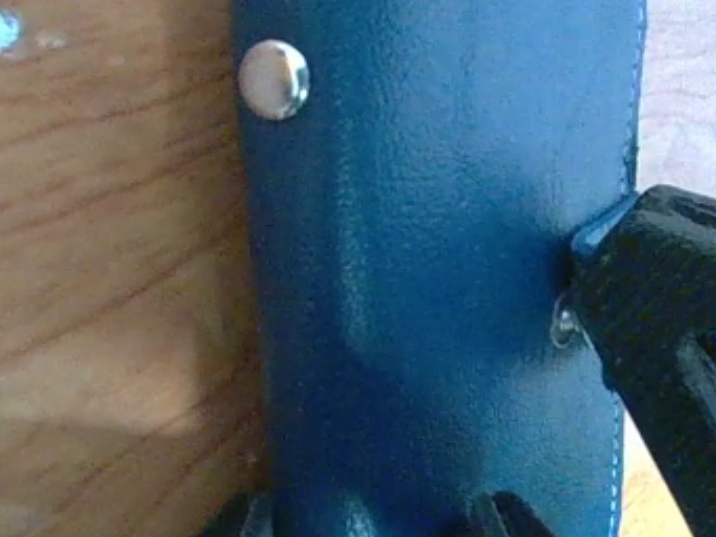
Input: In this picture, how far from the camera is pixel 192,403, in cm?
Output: 8.8 cm
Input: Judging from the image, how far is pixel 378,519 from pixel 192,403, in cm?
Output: 2.3 cm
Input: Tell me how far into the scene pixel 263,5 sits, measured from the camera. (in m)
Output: 0.075 m
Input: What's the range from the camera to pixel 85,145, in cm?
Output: 7.3 cm
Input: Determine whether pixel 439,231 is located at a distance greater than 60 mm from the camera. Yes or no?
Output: Yes
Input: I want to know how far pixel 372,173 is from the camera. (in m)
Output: 0.079 m
